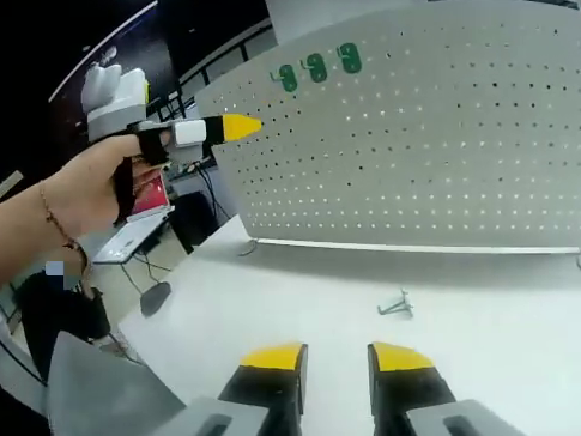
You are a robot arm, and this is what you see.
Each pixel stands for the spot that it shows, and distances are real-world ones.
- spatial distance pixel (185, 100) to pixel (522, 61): 5786 millimetres
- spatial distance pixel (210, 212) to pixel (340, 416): 2692 millimetres
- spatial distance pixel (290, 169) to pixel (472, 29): 358 millimetres
